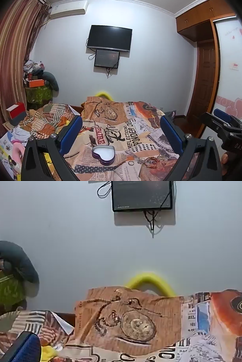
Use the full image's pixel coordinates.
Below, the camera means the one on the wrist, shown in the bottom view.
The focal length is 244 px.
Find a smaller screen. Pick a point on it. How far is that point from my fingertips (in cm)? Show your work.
Where the fingertips would meet: pixel (143, 334), depth ≈ 12.9 cm
Smaller screen: pixel (142, 188), depth ≈ 151.8 cm
Ahead = object depth - fingertip depth = 151.8 - 12.9 = 138.9 cm
Right of the fingertips ≈ 0.7 cm
Down from the fingertips ≈ -54.6 cm
Total distance = √(ahead² + right² + down²) = √(138.9² + 0.7² + (-54.6)²) = 149.2 cm
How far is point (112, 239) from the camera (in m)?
1.72
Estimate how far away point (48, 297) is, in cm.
192.6
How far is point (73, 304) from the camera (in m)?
1.89
